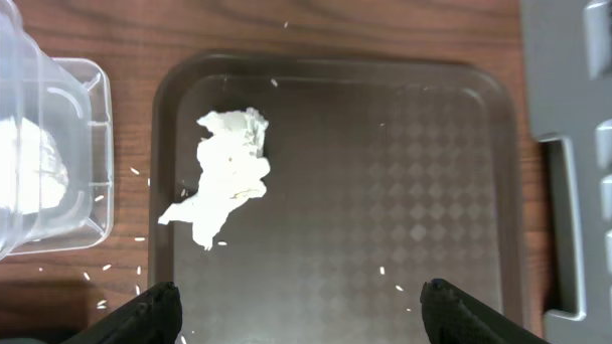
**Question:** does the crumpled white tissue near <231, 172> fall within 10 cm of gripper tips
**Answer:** No

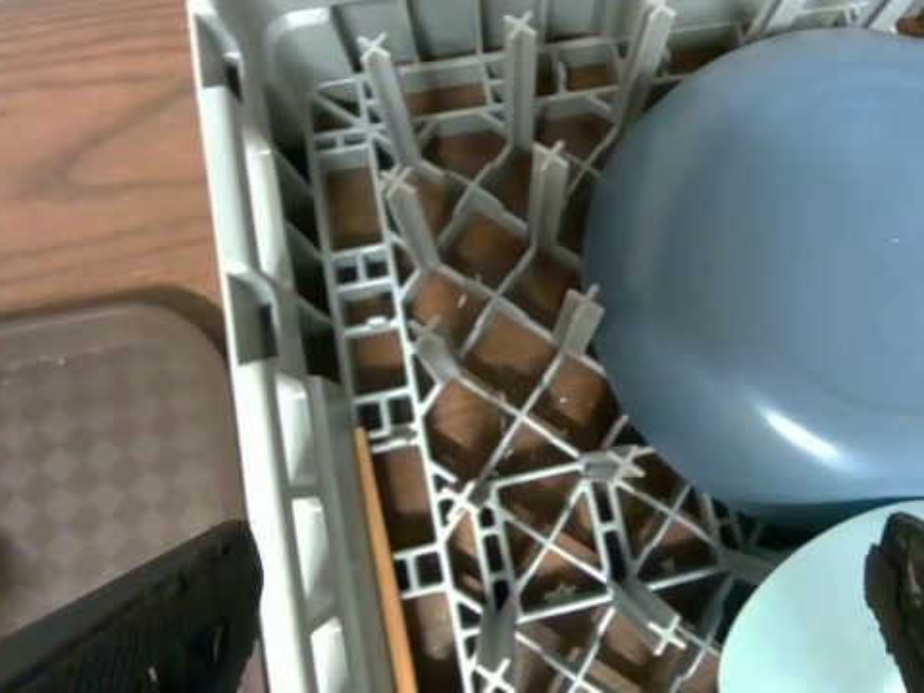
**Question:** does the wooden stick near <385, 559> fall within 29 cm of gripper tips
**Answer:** Yes

